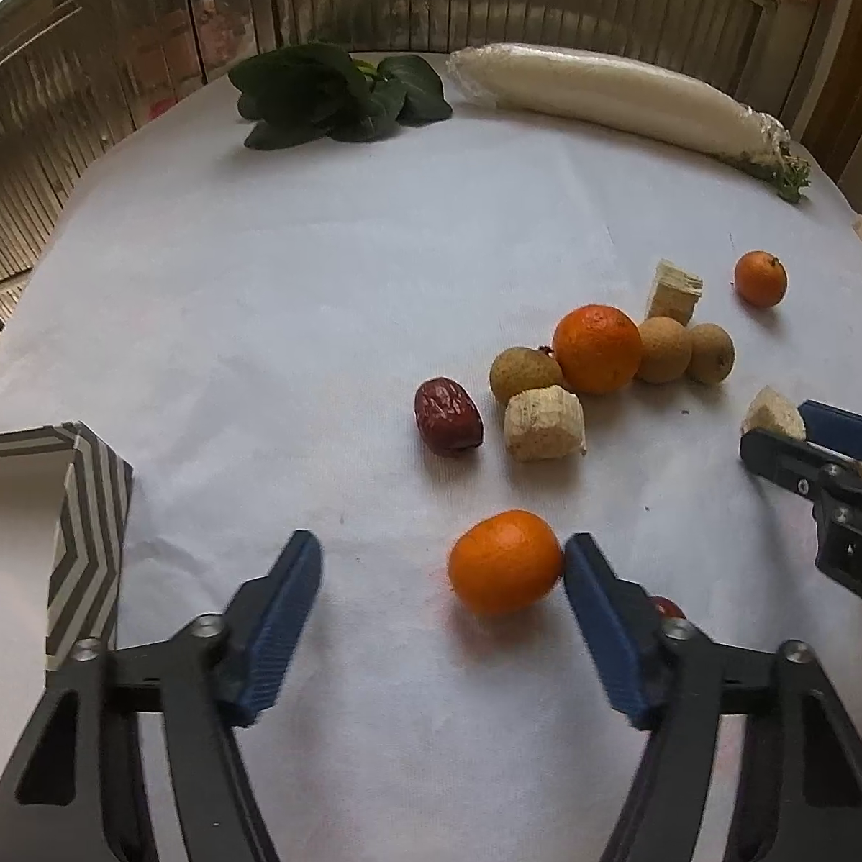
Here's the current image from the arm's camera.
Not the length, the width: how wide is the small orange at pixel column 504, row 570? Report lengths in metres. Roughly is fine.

0.03 m

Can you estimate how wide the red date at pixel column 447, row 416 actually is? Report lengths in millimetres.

20 mm

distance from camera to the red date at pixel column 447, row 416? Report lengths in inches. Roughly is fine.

6 in

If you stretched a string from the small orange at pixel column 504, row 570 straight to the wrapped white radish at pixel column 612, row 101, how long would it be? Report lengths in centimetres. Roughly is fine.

36 cm

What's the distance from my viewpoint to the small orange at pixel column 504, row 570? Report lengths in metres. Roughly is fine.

0.11 m

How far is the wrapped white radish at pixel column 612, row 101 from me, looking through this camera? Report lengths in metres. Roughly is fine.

0.26 m

